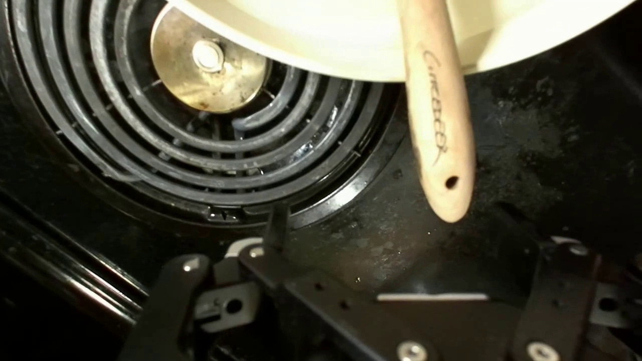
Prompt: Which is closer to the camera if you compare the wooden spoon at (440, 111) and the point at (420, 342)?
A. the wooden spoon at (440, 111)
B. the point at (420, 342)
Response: B.

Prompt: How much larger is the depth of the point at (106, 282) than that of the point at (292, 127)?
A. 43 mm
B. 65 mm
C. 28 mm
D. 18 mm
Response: A.

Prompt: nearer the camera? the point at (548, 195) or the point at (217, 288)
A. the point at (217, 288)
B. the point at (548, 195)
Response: A.

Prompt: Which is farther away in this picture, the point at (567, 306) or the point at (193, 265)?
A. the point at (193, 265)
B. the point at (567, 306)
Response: A.

